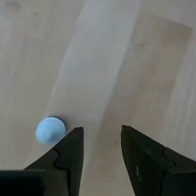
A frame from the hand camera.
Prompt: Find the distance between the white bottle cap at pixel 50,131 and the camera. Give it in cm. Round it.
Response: Approximately 13 cm.

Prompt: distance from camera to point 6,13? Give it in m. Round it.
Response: Approximately 0.14 m.

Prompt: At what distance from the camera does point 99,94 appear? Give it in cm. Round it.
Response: Approximately 14 cm.

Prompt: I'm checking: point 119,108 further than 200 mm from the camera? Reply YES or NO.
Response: NO.

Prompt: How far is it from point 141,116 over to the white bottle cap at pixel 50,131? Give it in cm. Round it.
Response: Approximately 7 cm.

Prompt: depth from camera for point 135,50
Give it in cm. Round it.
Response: Approximately 15 cm.

